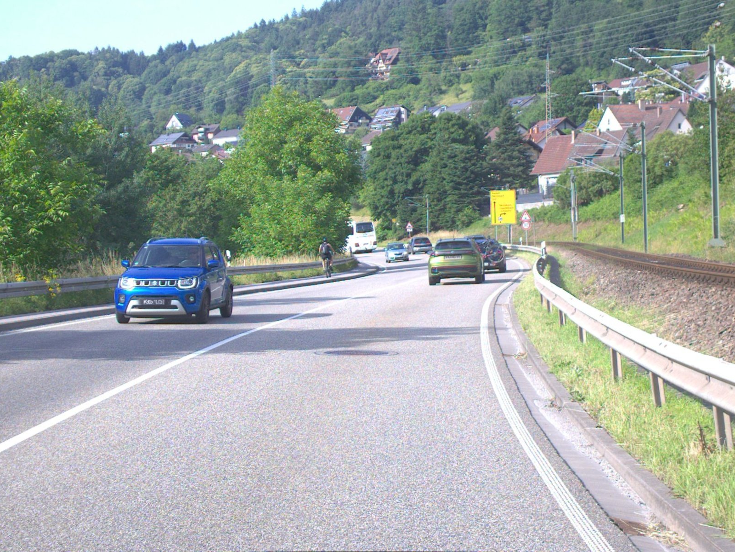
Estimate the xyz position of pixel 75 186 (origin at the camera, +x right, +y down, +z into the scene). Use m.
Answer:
(-6.59, -2.00, 35.43)

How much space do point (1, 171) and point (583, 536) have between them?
100 feet

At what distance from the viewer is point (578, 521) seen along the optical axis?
27.7 feet

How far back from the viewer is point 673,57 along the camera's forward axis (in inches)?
2223

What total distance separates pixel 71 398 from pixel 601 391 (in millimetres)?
4770

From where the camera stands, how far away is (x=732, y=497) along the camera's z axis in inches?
326

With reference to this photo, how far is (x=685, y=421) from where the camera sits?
1133 centimetres

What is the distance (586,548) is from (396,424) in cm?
493

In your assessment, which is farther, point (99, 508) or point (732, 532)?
point (99, 508)

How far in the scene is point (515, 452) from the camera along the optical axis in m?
10.9

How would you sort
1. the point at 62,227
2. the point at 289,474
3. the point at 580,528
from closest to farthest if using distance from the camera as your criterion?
the point at 580,528 < the point at 289,474 < the point at 62,227

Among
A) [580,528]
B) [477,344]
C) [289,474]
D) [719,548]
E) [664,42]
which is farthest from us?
[664,42]

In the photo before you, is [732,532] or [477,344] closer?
[732,532]

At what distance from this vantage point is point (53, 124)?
35.9 metres

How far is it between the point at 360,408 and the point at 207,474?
406 centimetres

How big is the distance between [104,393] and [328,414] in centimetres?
249

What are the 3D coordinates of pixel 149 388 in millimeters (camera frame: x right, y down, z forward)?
(-2117, 1080, 15234)

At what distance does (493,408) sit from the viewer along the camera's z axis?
1384 cm

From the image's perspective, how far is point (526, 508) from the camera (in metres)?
8.77

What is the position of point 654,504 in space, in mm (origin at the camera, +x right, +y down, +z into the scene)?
(1691, 1333, 9290)

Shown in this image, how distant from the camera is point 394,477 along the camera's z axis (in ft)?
32.2

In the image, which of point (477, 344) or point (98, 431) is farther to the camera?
point (477, 344)

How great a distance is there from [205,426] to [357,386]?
3510mm
